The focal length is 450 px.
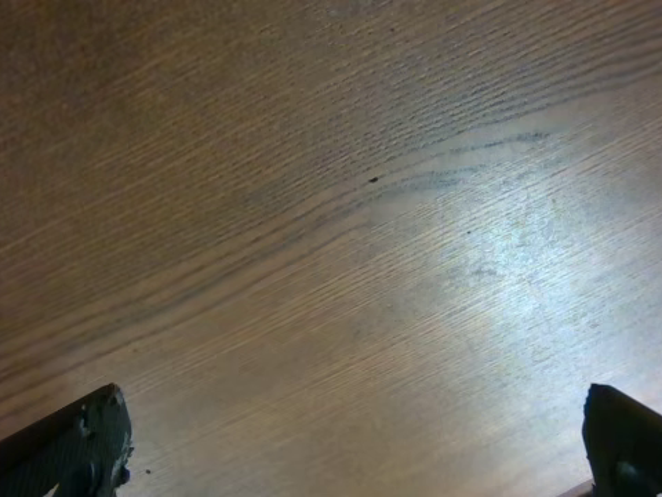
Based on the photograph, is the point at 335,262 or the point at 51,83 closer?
the point at 51,83

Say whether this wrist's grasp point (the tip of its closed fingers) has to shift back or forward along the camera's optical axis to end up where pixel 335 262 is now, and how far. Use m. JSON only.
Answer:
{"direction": "forward", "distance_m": 0.130}

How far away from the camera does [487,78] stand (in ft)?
0.65

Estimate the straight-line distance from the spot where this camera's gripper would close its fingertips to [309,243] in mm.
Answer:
128

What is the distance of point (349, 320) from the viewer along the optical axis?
0.24m

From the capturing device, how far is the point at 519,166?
0.723 feet

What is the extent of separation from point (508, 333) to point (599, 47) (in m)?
0.16

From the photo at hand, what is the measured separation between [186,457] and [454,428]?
169 mm

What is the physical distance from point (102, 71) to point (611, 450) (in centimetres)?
19.5

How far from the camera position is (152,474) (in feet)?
0.86

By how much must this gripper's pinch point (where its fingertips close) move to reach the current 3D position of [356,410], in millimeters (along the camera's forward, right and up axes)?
(176, 13, -64)

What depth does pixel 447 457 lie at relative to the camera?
308 mm

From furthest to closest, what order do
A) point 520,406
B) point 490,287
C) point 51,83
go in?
point 520,406, point 490,287, point 51,83

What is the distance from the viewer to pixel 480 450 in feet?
1.02

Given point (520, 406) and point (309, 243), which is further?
point (520, 406)

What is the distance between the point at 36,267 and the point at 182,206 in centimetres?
6.9

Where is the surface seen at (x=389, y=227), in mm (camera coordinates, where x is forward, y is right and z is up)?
(221, 29, 11)

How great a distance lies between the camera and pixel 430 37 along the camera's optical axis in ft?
0.61

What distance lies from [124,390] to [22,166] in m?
0.12

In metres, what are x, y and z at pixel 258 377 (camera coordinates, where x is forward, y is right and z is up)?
(0.246, -0.039, -0.070)

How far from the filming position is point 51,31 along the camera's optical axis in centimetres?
16.2

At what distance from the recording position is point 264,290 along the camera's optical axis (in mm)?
224

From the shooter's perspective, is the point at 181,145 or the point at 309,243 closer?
the point at 181,145

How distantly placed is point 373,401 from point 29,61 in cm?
23.5

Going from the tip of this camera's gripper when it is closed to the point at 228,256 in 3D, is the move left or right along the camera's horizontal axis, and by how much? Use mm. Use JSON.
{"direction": "left", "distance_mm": 51}

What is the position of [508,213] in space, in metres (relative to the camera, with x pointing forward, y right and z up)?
(0.231, 0.093, 0.018)

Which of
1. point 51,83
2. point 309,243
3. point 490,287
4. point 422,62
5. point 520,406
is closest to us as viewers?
point 51,83
